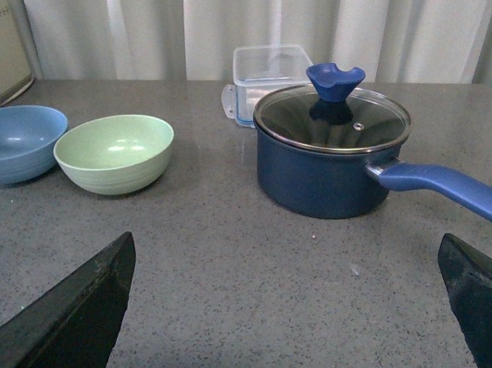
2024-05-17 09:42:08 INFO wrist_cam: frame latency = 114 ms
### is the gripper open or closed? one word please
open

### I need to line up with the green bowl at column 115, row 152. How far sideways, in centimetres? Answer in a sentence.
That's 19 cm to the left.

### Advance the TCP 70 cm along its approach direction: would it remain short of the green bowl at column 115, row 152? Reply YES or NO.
NO.

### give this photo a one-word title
cookware

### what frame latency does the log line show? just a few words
114 ms

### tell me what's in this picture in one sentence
a dark blue pot with a glass lid and a blue handle sits on a speckled grey surface near a pale green bowl, a blue bowl and a clear plastic container, with dark gripper fingers at the bottom edges.

